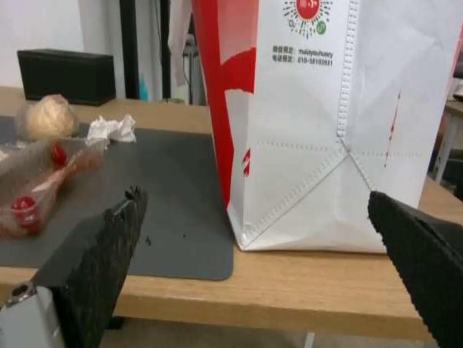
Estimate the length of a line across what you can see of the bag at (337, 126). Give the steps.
True size ≈ 24.1 cm
Opposite edges: (212, 126), (438, 126)
Size in the image = 438 - 212 = 226 px
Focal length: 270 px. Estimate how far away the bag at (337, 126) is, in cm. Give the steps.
Distance = focal length × true size / size in the image = 270 × 24.1 / 226 = 28.8 cm
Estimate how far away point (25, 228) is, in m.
0.29
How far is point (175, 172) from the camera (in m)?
0.46
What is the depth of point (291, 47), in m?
0.26
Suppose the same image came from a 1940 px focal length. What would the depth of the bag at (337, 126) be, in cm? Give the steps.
Distance = focal length × true size / size in the image = 1940 × 24.1 / 226 = 206.9 cm
